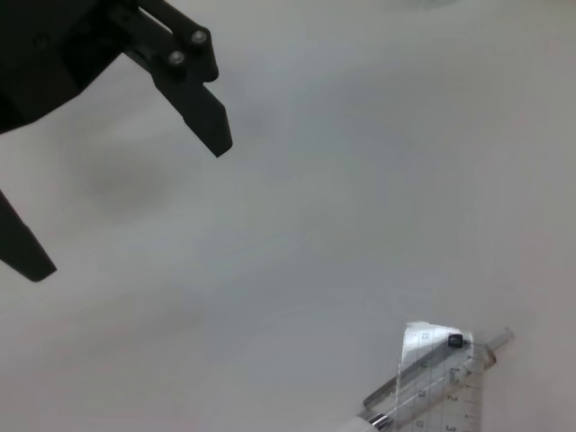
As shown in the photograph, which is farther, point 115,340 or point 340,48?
point 340,48

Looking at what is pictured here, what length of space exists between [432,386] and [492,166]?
0.101 metres

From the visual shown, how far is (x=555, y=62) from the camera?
261 millimetres

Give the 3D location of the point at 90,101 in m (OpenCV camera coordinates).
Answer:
(-0.105, -0.060, 0.284)

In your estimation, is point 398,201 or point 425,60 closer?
point 398,201

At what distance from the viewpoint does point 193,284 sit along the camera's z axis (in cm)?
23.0

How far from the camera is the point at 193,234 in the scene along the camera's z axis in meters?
0.241

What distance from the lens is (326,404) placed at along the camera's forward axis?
0.662ft

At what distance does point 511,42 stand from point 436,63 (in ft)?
0.126

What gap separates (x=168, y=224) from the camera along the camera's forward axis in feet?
0.804

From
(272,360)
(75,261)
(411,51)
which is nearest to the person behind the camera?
(272,360)

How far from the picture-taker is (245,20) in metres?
0.298

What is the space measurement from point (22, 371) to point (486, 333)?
183 millimetres

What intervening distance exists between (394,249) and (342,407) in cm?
6.6

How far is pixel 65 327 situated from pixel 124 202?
6.0 cm

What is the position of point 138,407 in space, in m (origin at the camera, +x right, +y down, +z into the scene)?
(-0.059, 0.072, 0.210)

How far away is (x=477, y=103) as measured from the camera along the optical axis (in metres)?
0.256

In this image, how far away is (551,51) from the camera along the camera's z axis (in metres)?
0.265

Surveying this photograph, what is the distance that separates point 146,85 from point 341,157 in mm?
112

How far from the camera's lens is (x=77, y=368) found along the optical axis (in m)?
0.219

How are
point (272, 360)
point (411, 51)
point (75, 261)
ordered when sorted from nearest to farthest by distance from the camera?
point (272, 360), point (75, 261), point (411, 51)

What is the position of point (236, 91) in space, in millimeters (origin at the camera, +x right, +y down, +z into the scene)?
(-29, -64, 276)

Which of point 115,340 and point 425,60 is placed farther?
point 425,60
